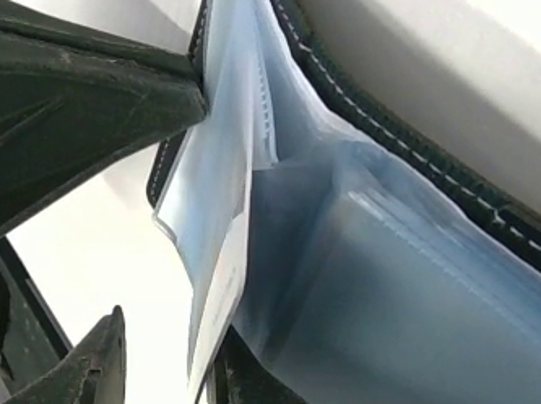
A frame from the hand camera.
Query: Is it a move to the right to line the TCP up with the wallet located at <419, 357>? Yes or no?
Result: Yes
